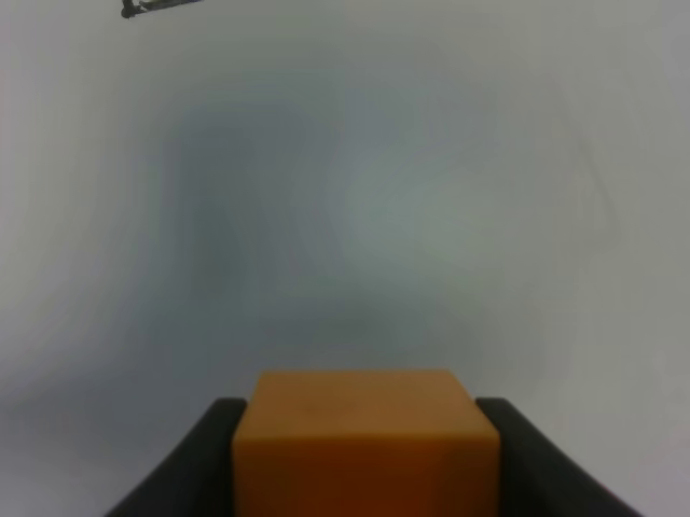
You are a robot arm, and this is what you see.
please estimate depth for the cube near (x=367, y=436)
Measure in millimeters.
~102 millimeters
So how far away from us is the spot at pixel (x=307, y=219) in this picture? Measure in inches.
~7.6 inches
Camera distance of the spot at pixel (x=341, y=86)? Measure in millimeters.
~194 millimeters
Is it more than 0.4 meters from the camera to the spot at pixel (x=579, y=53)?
no
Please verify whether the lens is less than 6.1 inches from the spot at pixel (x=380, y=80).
no
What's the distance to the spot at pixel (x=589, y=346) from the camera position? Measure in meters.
~0.213 meters
